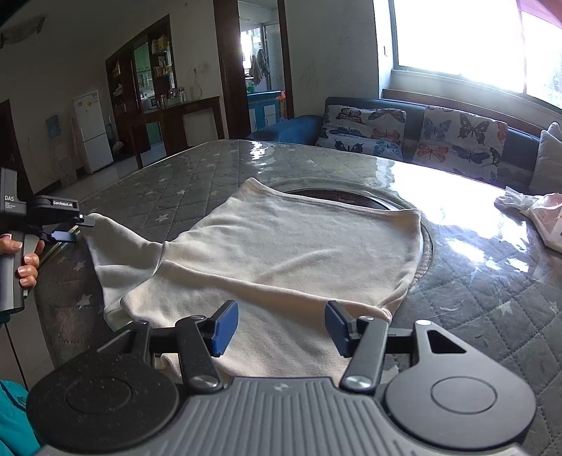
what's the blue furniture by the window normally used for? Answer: sitting or lounging
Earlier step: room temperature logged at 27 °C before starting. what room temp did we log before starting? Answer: 27 °C
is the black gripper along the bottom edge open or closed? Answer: The gripper at the bottom edge is open.
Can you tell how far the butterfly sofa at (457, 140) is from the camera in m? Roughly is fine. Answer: The camera is 1.33 m from the butterfly sofa at (457, 140).
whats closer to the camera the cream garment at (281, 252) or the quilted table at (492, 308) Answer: It's the quilted table.
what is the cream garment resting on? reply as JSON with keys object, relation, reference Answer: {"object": "cream garment", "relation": "on", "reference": "quilted table"}
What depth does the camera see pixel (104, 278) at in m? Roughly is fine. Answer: About 0.26 m from the camera.
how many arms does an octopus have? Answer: An octopus has eight arms.
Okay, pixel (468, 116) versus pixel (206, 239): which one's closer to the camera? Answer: Pixel (206, 239) is closest.
